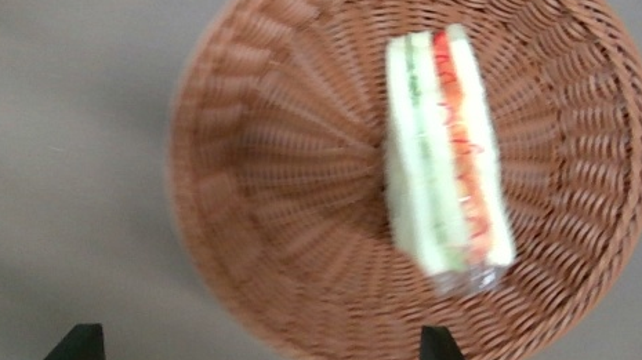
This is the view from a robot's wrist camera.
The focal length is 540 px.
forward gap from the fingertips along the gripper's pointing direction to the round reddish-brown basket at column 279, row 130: 21.3 centimeters.
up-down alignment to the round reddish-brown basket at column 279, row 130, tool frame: 3.9 centimeters up.
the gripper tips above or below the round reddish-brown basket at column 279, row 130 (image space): Below.
